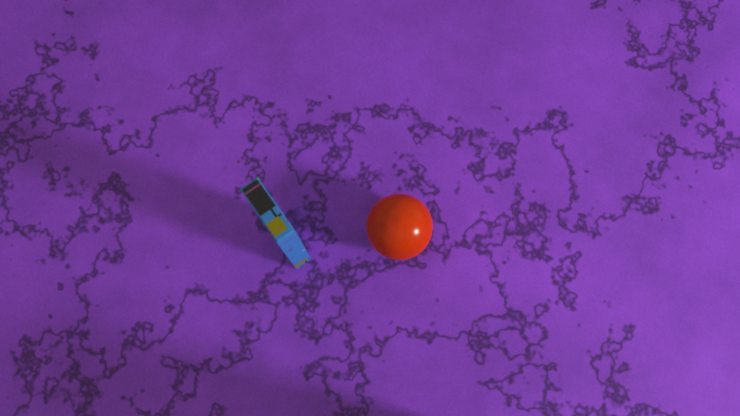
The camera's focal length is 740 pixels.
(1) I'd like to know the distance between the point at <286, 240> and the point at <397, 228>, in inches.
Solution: 3
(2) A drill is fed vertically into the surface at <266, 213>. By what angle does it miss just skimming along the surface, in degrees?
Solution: 90
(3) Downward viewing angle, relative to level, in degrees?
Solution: 77
